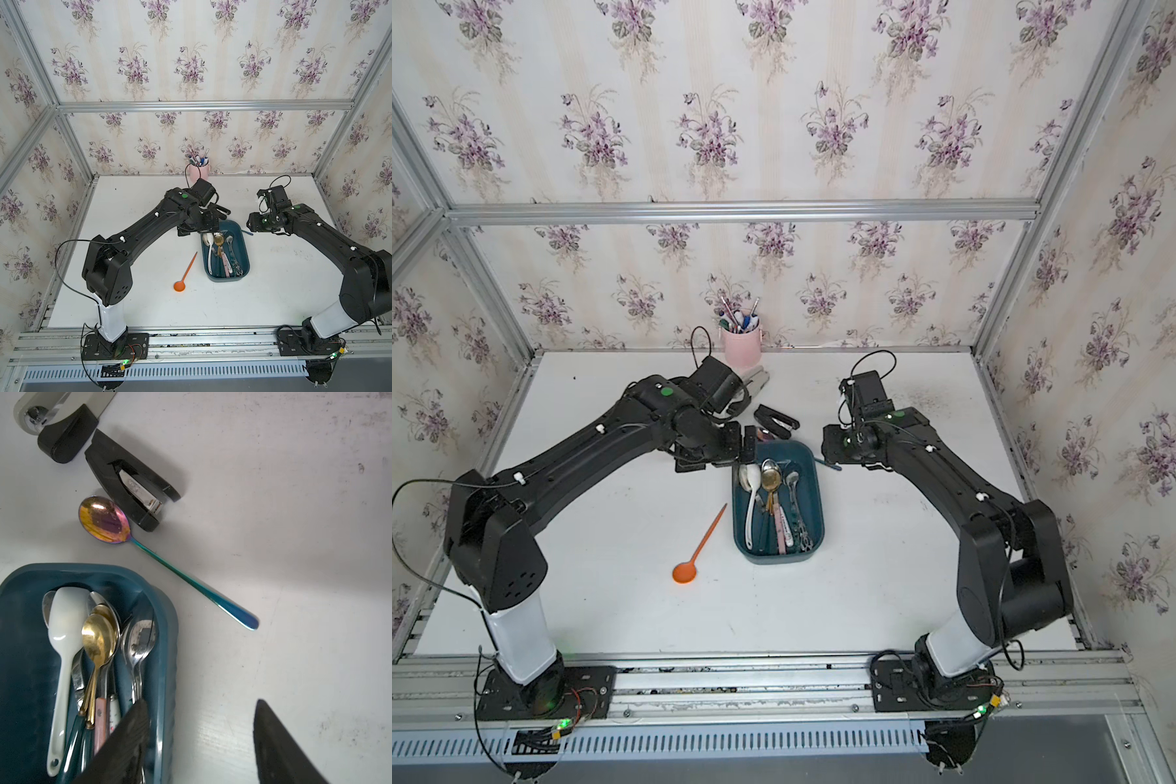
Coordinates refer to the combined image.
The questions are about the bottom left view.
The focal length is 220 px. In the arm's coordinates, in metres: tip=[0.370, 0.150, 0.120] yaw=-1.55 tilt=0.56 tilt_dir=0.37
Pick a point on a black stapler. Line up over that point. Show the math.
Black stapler: pixel (130, 481)
Spot straight below the gripper: (219, 653)
Error right in the picture ~ -0.081 m
Error up in the picture ~ 0.151 m
Picture right, in the arm's axes = (cos(yaw), sin(yaw)) = (cos(-1.55), sin(-1.55)) = (0.021, -1.000)
Picture up, in the arm's axes = (-sin(yaw), cos(yaw)) = (1.000, 0.021)
Move = error right * picture right + error up * picture up = -0.081 * (0.021, -1.000) + 0.151 * (1.000, 0.021) = (0.149, 0.084) m
Target = tip + move = (0.370, 0.150) + (0.149, 0.084) = (0.519, 0.234) m
Distance to move = sqrt(0.149**2 + 0.084**2) = 0.171 m
Lined up before moving (within 0.02 m)? 0.171 >= 0.02, so no
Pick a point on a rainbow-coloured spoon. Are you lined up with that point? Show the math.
Rainbow-coloured spoon: pixel (103, 519)
Spot straight below the gripper: (219, 653)
Error right in the picture ~ -0.113 m
Error up in the picture ~ 0.120 m
Picture right, in the arm's axes = (cos(yaw), sin(yaw)) = (cos(-1.55), sin(-1.55)) = (0.021, -1.000)
Picture up, in the arm's axes = (-sin(yaw), cos(yaw)) = (1.000, 0.021)
Move = error right * picture right + error up * picture up = -0.113 * (0.021, -1.000) + 0.120 * (1.000, 0.021) = (0.118, 0.116) m
Target = tip + move = (0.370, 0.150) + (0.118, 0.116) = (0.488, 0.266) m
Distance to move = sqrt(0.118**2 + 0.116**2) = 0.165 m
Lined up (within 0.02 m)? 0.165 >= 0.02, so no
